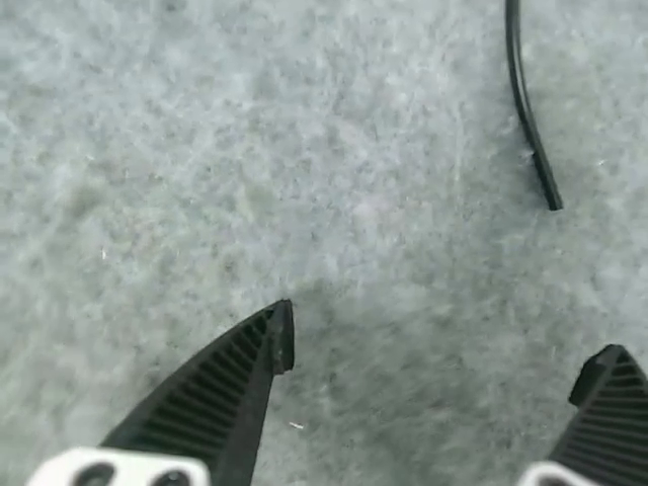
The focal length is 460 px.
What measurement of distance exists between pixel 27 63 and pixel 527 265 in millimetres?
150

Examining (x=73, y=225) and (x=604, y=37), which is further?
(x=604, y=37)

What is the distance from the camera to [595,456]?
0.08 meters

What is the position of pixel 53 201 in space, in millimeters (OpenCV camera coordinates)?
(-73, -11, 120)

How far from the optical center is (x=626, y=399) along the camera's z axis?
0.09 metres

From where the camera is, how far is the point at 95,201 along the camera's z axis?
0.12 meters

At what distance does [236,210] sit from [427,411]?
0.08m

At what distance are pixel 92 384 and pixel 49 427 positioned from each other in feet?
0.05

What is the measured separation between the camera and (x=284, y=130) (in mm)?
128

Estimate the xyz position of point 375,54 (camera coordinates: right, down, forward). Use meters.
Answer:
(0.012, -0.054, 0.132)

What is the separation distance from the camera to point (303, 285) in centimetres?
13.0

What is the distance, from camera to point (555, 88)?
0.461ft

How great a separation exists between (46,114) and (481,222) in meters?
0.12

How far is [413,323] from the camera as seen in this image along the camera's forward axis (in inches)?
5.29

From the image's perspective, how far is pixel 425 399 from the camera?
135 millimetres

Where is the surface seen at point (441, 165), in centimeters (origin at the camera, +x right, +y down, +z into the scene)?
(3.2, -2.3, 13.5)

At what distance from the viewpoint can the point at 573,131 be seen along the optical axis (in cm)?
14.2

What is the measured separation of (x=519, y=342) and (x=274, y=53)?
0.366 feet

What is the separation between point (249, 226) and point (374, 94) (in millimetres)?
52
